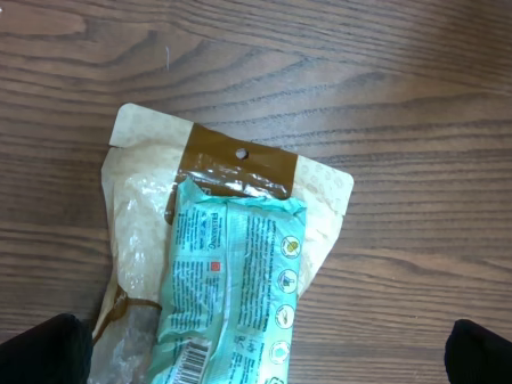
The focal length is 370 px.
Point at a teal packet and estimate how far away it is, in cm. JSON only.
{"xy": [218, 369], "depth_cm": 19.7}
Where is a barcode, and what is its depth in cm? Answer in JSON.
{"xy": [192, 360], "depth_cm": 19.7}
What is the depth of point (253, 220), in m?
0.204
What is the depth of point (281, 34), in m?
0.230
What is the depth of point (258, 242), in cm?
20.3
